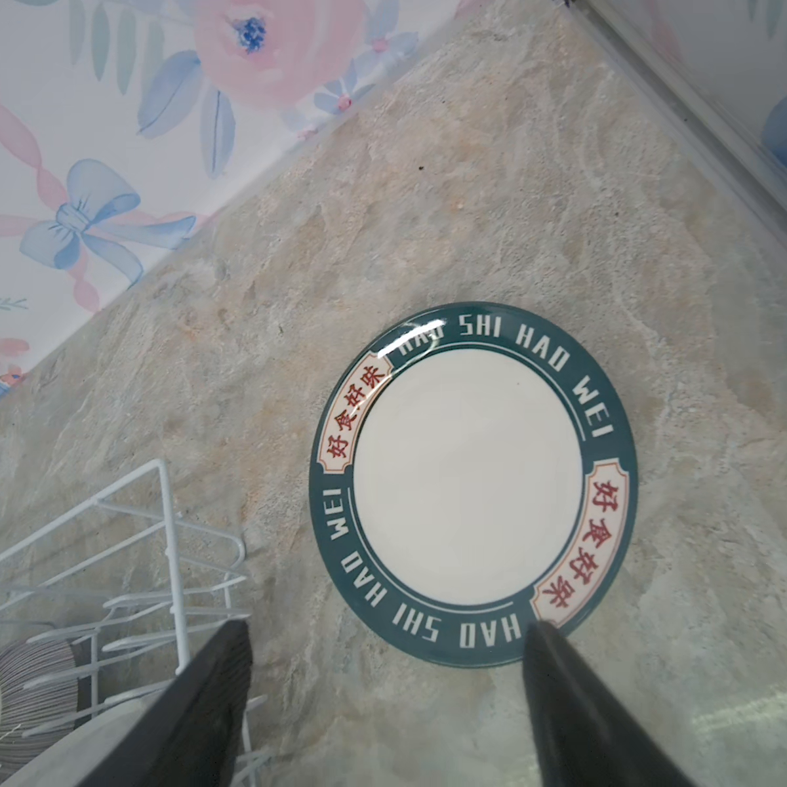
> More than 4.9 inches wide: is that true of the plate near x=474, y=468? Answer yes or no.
Yes.
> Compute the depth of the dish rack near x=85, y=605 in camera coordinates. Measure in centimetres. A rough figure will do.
The depth is 41 centimetres.
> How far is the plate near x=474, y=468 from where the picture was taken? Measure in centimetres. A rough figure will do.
Roughly 28 centimetres from the viewpoint.
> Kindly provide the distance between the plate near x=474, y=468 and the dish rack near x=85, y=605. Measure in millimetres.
Approximately 385 millimetres.
